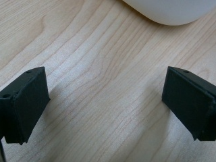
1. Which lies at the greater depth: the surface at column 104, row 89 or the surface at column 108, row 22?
The surface at column 108, row 22.
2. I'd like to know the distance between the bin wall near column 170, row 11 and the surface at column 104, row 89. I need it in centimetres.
7.6cm.
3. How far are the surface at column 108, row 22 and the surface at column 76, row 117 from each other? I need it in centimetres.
8.6cm.
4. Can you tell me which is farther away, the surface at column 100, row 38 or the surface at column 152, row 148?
The surface at column 100, row 38.
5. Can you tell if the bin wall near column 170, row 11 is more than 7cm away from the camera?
Yes.
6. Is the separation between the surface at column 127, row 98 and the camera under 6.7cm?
No.
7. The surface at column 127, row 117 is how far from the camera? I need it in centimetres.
9.9cm.
